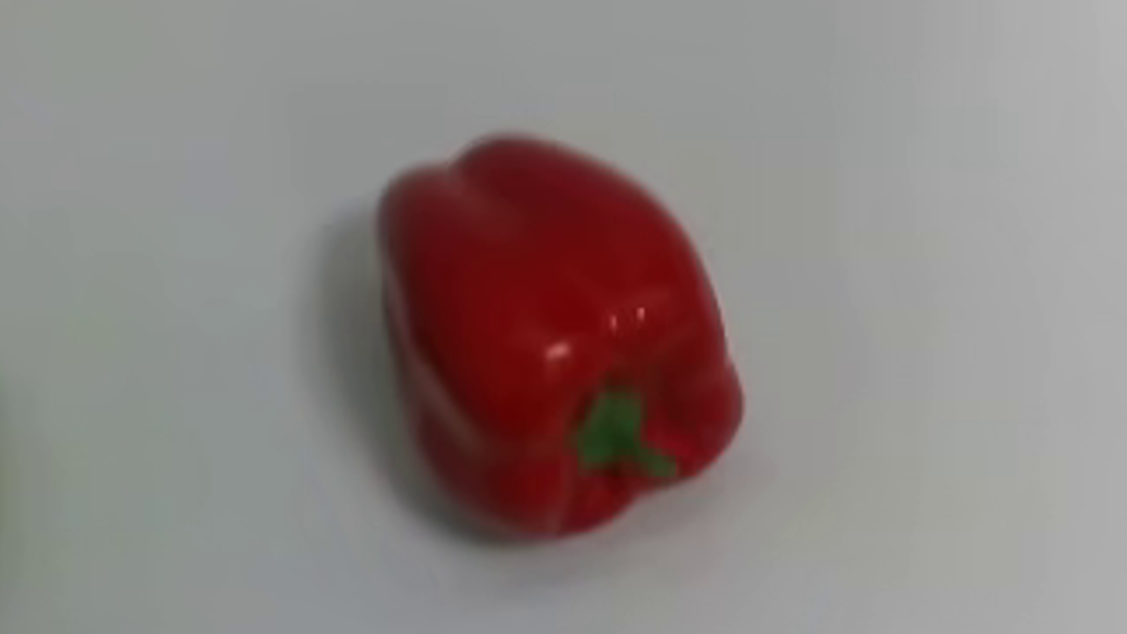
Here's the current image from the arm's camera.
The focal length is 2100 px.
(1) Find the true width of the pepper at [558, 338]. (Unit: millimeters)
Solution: 68 millimeters
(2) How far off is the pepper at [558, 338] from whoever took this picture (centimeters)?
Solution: 43.3 centimeters
